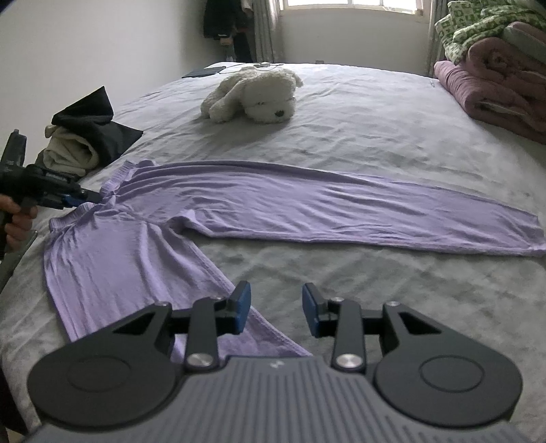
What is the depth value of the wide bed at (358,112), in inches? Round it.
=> about 21 inches
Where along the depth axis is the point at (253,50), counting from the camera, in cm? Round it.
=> about 213 centimeters
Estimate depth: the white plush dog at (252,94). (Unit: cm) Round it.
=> about 50 centimeters
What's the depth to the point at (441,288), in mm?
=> about 199 millimeters
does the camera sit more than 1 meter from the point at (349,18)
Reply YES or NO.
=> YES
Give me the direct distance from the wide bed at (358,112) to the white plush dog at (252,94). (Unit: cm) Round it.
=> about 26 centimeters
